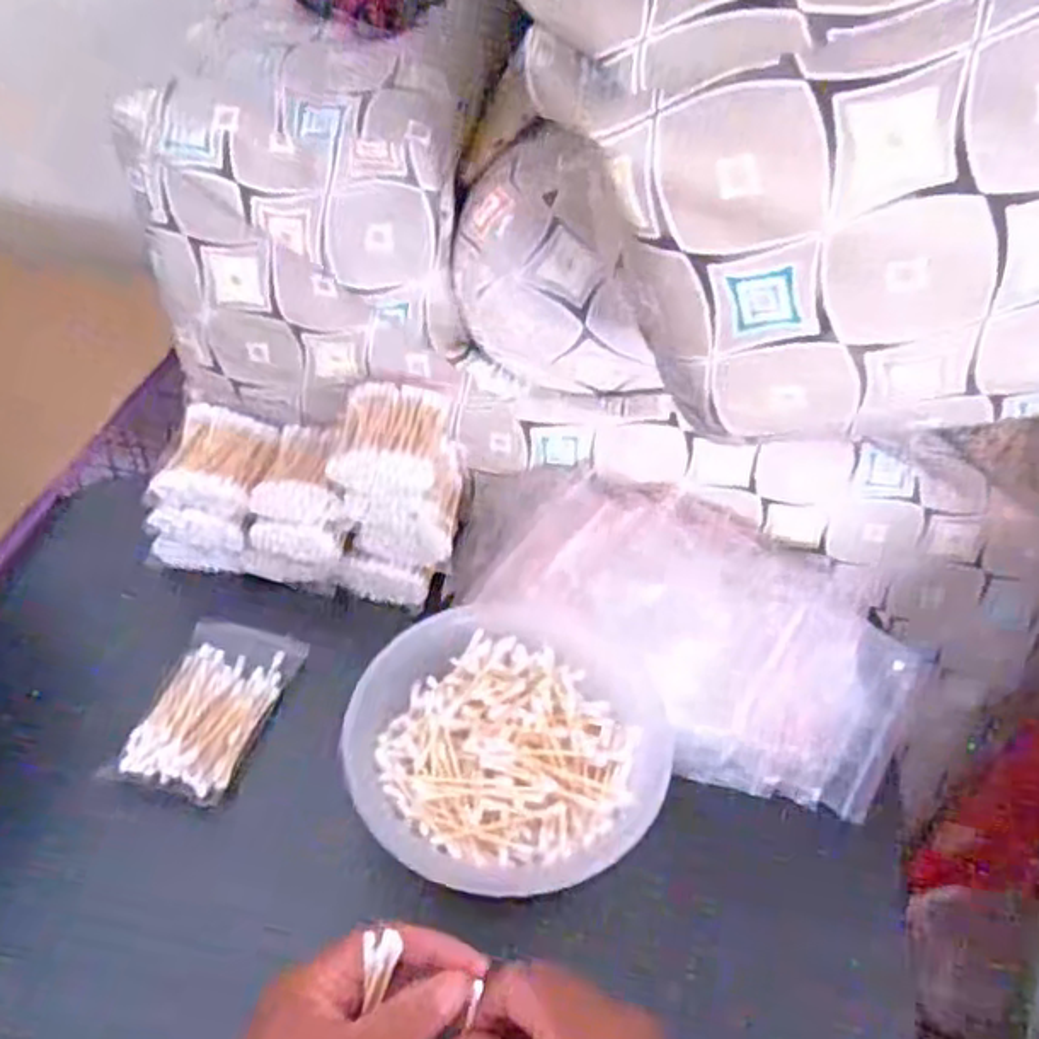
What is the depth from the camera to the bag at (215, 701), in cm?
58.0
